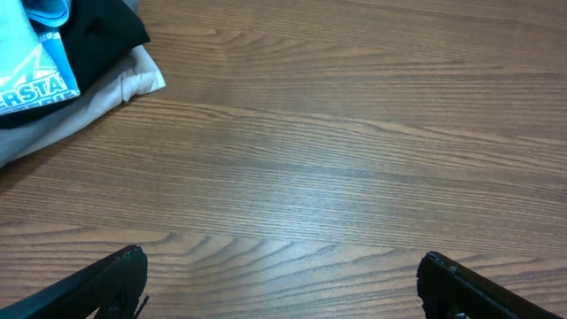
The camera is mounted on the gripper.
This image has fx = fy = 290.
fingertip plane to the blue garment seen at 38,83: 6.5 in
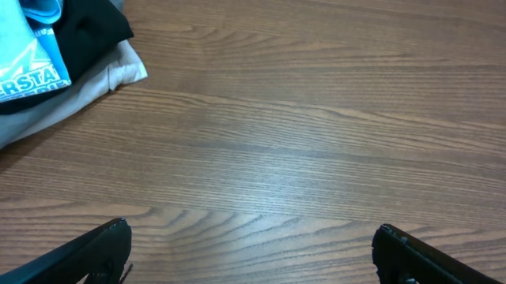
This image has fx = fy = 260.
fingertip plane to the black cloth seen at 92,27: 8.7 in
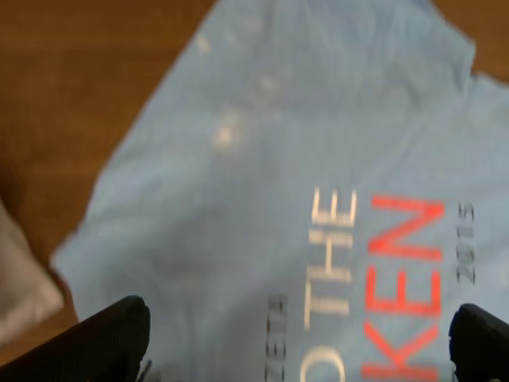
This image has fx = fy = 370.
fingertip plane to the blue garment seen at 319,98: 8.4 in
